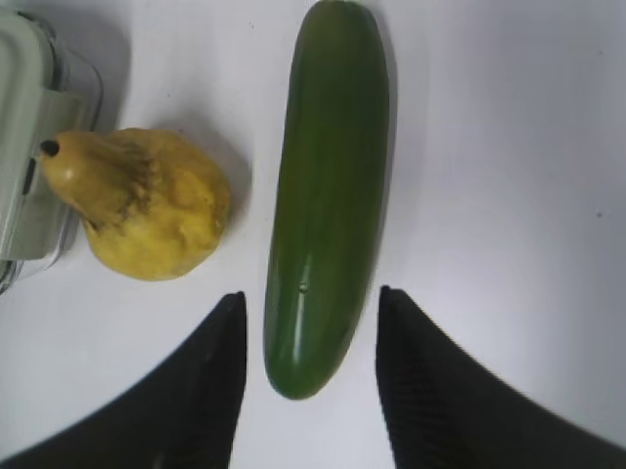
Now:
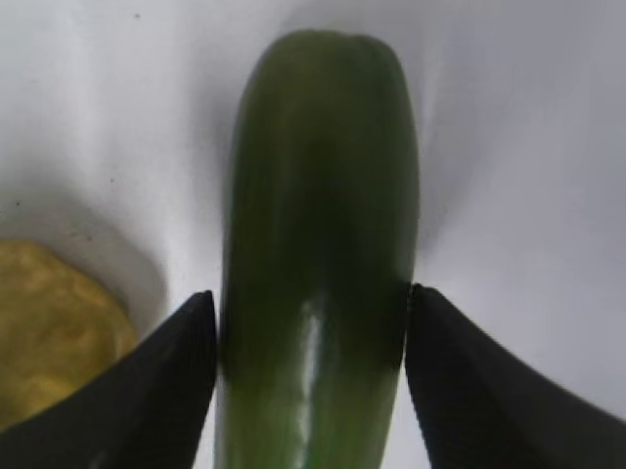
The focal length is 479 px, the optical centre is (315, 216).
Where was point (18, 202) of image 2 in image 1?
[184, 132]
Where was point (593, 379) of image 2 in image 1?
[512, 220]
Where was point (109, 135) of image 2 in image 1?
[232, 91]
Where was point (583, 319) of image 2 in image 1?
[495, 174]
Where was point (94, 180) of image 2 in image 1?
[222, 115]
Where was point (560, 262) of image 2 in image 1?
[472, 137]
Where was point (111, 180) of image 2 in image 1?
[230, 114]
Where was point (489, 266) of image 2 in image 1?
[431, 144]
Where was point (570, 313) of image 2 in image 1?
[485, 171]
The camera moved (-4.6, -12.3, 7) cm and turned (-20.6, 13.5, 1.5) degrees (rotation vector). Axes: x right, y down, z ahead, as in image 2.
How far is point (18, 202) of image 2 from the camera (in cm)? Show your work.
In image 1: (184, 132)
Lens distortion: small
Without the rotation = (184, 132) rotated by (20.6, -13.5, -1.5) degrees = (13, -83)
Disparity in y = -83 - 202 = -285 px
Pixels from centre = -83 - 216 = -299 px
Depth = (focal length · move down - pixels from centre · move ahead) / disparity = (479 · (-12.3) - (-299) · 7) / (-285) = (-5891.7 - (-2093)) / (-285) = -3798.7 / (-285) = 13.3 cm
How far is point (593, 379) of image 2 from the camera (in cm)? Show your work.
In image 1: (512, 220)
Lens distortion: small
Without the rotation = (512, 220) rotated by (20.6, -13.5, -1.5) degrees = (395, 42)
Disparity in y = 42 - 379 = -337 px
Pixels from centre = 42 - 216 = -174 px
Depth = (focal length · move down - pixels from centre · move ahead) / disparity = (479 · (-12.3) - (-174) · 7) / (-337) = (-5891.7 - (-1218)) / (-337) = -4673.7 / (-337) = 13.9 cm
